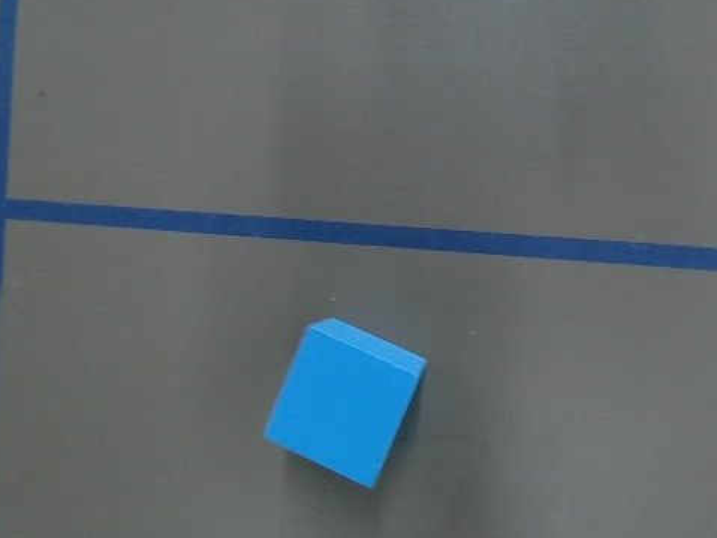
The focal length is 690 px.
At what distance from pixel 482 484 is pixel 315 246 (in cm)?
13.6

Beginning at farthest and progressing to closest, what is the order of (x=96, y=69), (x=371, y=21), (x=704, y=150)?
(x=96, y=69) → (x=371, y=21) → (x=704, y=150)

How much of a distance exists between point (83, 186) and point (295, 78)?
0.385 ft

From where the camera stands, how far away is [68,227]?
348 millimetres

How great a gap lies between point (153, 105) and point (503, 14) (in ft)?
0.563

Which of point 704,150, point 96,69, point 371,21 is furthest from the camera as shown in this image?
point 96,69

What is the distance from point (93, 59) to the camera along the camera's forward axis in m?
0.345

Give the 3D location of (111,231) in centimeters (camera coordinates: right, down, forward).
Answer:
(-12.0, -1.8, 34.5)

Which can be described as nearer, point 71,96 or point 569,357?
point 569,357

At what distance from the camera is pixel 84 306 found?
1.138ft

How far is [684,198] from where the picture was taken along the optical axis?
30.2 centimetres

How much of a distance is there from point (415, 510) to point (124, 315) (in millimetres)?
168

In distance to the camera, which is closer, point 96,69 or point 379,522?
point 379,522

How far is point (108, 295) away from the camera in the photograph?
34.5cm

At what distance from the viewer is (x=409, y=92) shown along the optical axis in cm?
32.1

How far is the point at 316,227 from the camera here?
328 millimetres

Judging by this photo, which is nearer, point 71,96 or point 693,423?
point 693,423

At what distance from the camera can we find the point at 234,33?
334mm

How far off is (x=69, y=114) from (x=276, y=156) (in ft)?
0.348

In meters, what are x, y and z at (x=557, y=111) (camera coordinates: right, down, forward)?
(0.090, -0.071, 0.310)

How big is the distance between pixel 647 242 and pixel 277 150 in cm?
17.6

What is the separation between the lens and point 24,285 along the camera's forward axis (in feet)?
1.154

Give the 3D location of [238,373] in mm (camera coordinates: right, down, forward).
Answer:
(-57, 50, 335)
